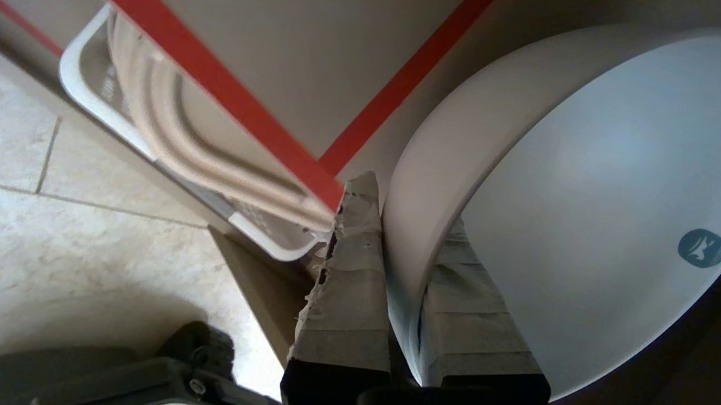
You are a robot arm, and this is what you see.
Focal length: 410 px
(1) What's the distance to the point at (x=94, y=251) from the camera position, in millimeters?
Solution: About 568 mm
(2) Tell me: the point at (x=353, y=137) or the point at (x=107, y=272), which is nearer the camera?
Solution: The point at (x=353, y=137)
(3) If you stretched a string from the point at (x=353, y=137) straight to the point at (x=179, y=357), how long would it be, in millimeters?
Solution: About 548 mm
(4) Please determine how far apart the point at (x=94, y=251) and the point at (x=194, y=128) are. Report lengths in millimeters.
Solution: About 474 mm
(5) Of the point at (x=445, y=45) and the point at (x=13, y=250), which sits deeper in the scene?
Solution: The point at (x=13, y=250)
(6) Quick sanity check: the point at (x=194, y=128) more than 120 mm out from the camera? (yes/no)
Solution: Yes
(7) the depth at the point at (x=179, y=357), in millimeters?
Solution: About 566 mm
